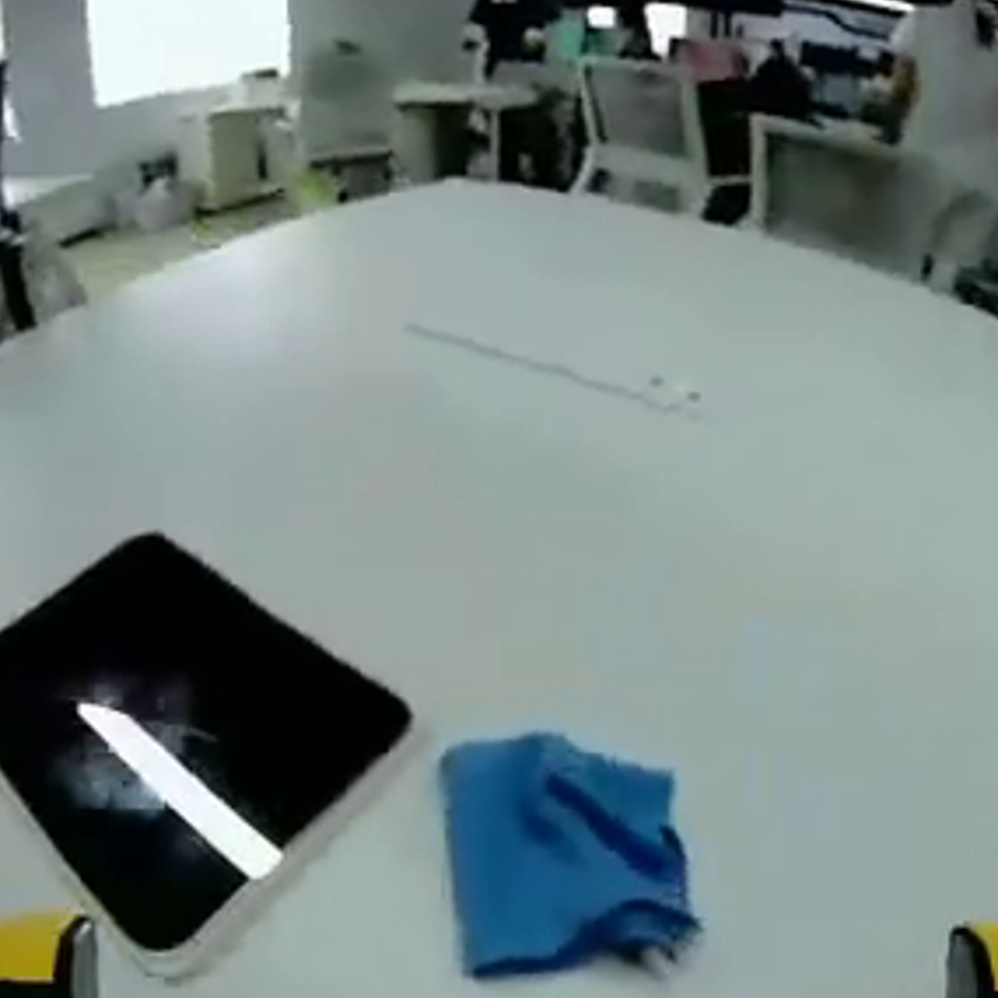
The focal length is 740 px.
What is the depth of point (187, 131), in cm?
390.3
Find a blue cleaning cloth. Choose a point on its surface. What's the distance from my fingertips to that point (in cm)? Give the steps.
Where the fingertips would meet: at (552, 899), depth ≈ 12.8 cm
Blue cleaning cloth: at (565, 845), depth ≈ 26.0 cm
Ahead = object depth − fingertip depth = 26.0 − 12.8 = 13.2 cm
Right of the fingertips ≈ 1.6 cm
Down from the fingertips ≈ 3.6 cm
Distance = √(ahead² + right² + down²) = √(13.2² + 1.6² + 3.6²) = 13.8 cm
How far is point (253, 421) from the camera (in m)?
0.527
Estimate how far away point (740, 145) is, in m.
2.012
